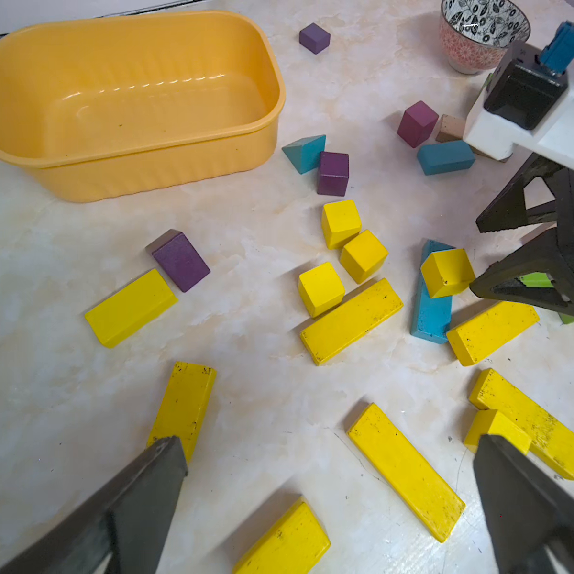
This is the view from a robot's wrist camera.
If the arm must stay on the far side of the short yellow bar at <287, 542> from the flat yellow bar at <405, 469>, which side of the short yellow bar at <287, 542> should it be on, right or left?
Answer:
left
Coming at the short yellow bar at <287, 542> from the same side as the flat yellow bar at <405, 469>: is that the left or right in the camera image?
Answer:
right
